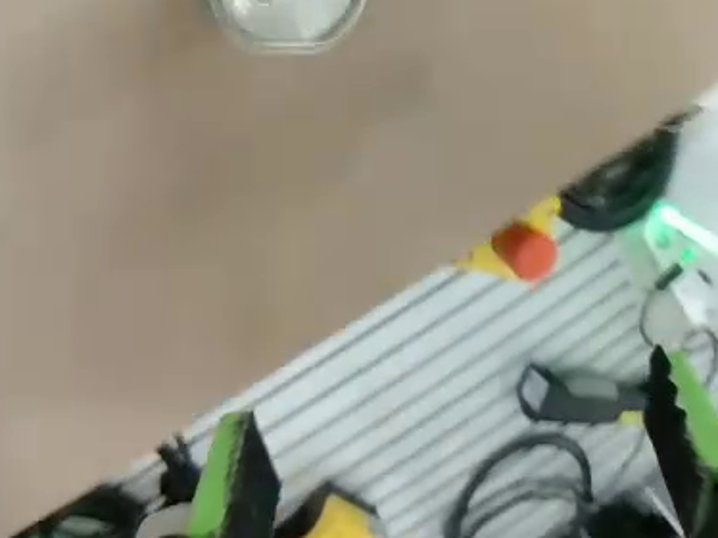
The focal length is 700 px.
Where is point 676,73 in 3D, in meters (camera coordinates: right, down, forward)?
(0.211, -0.129, 0.419)

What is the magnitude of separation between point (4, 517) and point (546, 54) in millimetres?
446

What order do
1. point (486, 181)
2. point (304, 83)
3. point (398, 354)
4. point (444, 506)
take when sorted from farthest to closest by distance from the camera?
1. point (444, 506)
2. point (398, 354)
3. point (486, 181)
4. point (304, 83)

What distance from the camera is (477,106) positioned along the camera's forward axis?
0.384 meters

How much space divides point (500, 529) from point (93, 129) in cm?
63.2

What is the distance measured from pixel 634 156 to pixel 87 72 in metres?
0.461

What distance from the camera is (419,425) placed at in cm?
65.2

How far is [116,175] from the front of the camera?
338mm

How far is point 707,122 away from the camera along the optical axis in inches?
22.92

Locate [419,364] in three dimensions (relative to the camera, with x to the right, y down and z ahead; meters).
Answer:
(0.054, 0.086, 0.623)

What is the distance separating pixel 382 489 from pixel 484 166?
39.1 cm

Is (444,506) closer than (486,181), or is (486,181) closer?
(486,181)

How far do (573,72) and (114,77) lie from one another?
0.262 meters

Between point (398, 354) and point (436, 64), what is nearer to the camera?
point (436, 64)

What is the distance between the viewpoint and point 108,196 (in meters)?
0.340

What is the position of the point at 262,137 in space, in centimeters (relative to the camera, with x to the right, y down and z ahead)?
(-5.1, -6.7, 35.4)

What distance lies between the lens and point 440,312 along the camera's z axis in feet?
1.987

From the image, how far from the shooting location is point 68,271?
34.9cm

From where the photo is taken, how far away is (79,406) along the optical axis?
1.253 feet

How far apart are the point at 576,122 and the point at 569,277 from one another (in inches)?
9.99

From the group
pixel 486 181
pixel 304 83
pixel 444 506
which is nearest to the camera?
pixel 304 83

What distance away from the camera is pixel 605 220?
57.4 centimetres

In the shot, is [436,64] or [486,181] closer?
[436,64]
